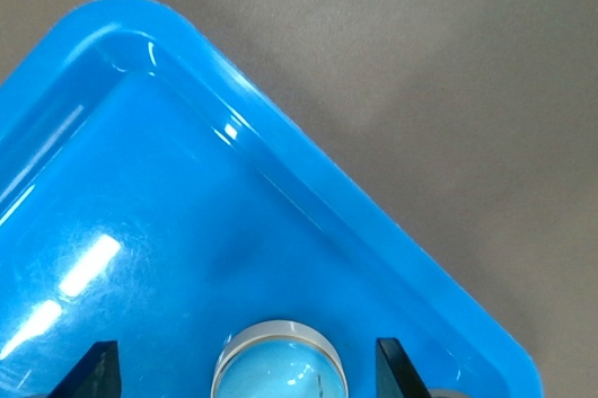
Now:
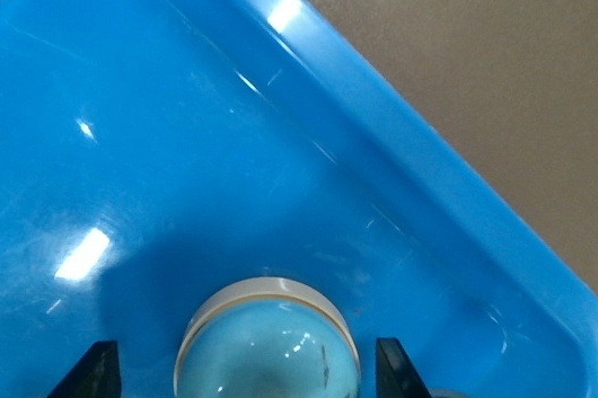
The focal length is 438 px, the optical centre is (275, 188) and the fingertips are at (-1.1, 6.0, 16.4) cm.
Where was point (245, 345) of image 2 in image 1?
[264, 373]
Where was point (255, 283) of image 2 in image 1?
[272, 325]
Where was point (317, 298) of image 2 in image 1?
[317, 337]
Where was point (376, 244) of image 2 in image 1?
[361, 297]
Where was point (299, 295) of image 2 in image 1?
[303, 336]
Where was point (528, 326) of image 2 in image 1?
[471, 361]
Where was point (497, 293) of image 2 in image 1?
[446, 337]
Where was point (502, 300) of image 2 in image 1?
[450, 342]
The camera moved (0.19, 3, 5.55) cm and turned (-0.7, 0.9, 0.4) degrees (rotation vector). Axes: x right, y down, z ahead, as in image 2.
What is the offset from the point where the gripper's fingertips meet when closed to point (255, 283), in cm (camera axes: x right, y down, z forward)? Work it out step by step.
In image 1: (272, 325)
Lens distortion: small
With the camera's turn undone = (272, 325) rotated by (0.7, -0.9, -0.4) degrees = (266, 319)
Parallax in y = 319 - 283 = 36 px
Pixels from centre = 319 - 188 = 131 px
Depth = (focal length * move down - pixels from centre * move ahead) / parallax = (438 * 3 - 131 * 5.55) / 36 = (1314 - 727.05) / 36 = 586.95 / 36 = 16.3 cm
Right of the camera = (x - centre x) * depth / focal length = (255 - 275) * 16.3 / 438 = -0.7 cm
Down from the camera = (y - centre y) * depth / focal length = (283 - 188) * 16.3 / 438 = 3.5 cm
Offset = (right, down, depth) - fingertips = (-0.7, 3.5, 16.3) - (-1.1, 6.0, 16.4) = (0.4, -2.5, -0.1) cm
Between the fingers? no
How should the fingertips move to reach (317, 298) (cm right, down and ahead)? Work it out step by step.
In image 1: (317, 337)
Lens distortion: small
With the camera's turn undone = (317, 337) rotated by (0.7, -0.9, -0.4) degrees = (311, 331)
Parallax in y = 331 - 298 = 33 px
Pixels from centre = 331 - 188 = 143 px
Depth = (focal length * move down - pixels from centre * move ahead) / parallax = (438 * 3 - 143 * 5.55) / 33 = (1314 - 793.65) / 33 = 520.35 / 33 = 15.8 cm
Right of the camera = (x - centre x) * depth / focal length = (317 - 275) * 15.8 / 438 = 1.5 cm
Down from the camera = (y - centre y) * depth / focal length = (298 - 188) * 15.8 / 438 = 4.0 cm
Offset = (right, down, depth) - fingertips = (1.5, 4.0, 15.8) - (-1.1, 6.0, 16.4) = (2.6, -2.0, -0.6) cm
Between the fingers? no
